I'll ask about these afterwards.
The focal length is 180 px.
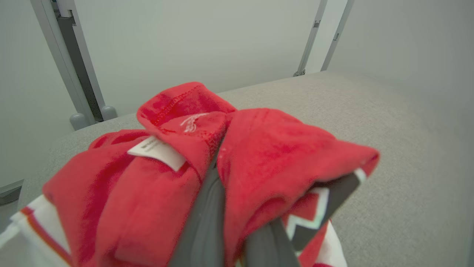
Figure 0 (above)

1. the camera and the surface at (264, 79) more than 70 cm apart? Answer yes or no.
yes
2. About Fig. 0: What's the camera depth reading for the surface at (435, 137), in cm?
41.1 cm
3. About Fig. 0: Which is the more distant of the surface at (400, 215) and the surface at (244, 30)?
the surface at (244, 30)
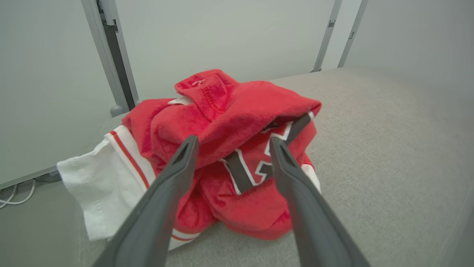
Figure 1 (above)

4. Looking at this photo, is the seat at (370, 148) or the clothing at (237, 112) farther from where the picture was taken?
the seat
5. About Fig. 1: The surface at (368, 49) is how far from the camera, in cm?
92.4 cm
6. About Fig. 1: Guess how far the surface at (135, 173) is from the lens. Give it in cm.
15.0 cm
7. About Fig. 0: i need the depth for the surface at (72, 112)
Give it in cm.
49.4 cm
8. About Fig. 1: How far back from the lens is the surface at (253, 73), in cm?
89.3 cm
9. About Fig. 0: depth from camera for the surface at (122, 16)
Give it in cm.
44.7 cm
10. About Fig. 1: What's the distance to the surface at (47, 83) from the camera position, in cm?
47.2 cm
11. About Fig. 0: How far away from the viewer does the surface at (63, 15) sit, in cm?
37.9 cm
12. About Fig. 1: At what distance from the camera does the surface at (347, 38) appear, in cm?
100.1 cm
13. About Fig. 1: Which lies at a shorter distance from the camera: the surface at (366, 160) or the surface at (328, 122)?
the surface at (366, 160)
